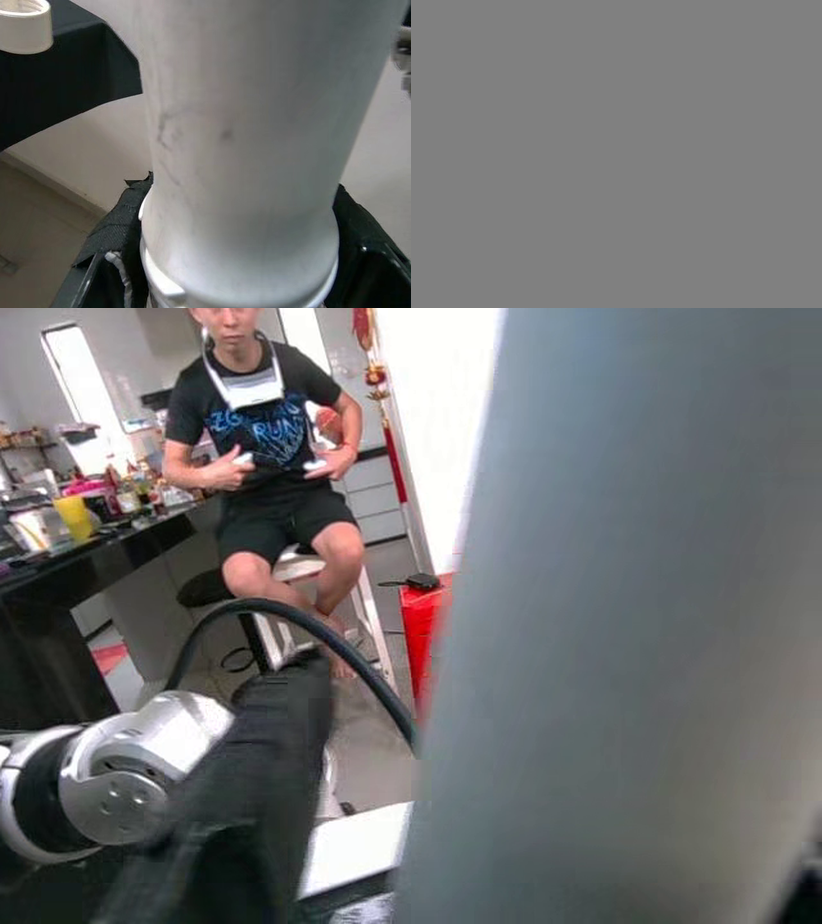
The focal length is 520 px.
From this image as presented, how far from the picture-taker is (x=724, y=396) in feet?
0.255

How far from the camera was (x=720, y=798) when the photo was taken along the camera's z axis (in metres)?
0.071

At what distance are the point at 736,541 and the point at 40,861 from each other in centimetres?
34.5

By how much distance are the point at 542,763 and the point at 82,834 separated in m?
0.278

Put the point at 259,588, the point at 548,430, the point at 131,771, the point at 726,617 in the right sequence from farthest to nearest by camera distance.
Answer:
1. the point at 259,588
2. the point at 131,771
3. the point at 548,430
4. the point at 726,617

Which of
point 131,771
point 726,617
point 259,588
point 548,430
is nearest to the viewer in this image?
point 726,617

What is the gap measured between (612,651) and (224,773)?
5.2 cm

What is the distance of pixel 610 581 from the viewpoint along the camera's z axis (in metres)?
0.066

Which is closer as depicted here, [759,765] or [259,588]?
[759,765]

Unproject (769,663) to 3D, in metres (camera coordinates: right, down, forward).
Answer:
(0.046, 0.006, 0.065)

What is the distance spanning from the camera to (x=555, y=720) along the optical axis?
0.238ft

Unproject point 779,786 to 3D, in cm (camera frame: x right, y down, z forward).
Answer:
(5.0, 2.4, 7.1)

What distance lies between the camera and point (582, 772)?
0.238 ft

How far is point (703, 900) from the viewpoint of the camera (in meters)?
0.075

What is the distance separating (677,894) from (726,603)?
0.142ft

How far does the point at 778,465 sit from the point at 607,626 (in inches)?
1.50

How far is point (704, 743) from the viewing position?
0.068 metres

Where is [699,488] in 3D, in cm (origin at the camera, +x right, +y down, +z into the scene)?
(4.5, -1.9, 8.1)

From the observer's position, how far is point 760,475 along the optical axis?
7.8 cm

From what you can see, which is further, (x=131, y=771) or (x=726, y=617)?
(x=131, y=771)

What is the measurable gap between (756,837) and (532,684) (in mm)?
39

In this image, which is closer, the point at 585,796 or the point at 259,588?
the point at 585,796

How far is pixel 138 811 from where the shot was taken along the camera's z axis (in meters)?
0.248
